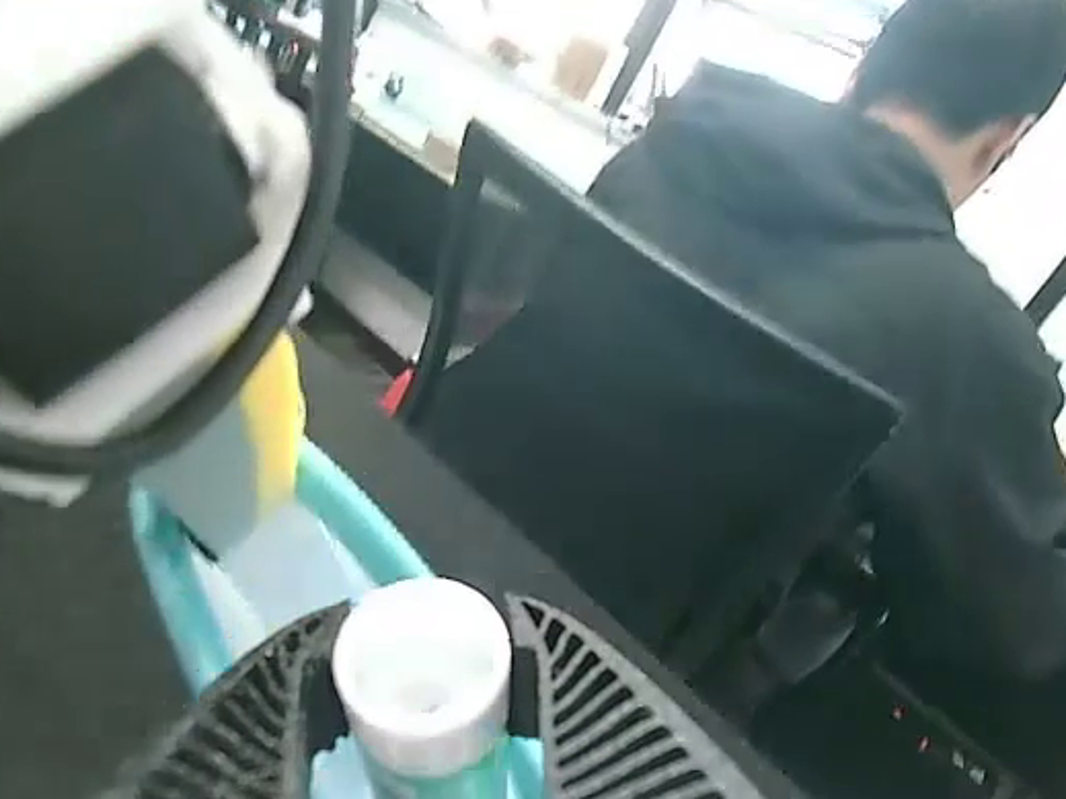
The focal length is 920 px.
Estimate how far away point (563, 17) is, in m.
2.481
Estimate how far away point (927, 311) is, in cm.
71.7
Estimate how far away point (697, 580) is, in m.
0.761
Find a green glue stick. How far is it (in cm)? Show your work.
Location: (430, 771)
Edges: (360, 755), (506, 755)
Size in the image = 506 − 360 = 146 px
Physical size ≈ 2.1 cm
Depth = focal length × physical size ÷ size in the image = 920 × 2.1 ÷ 146 = 13.2 cm
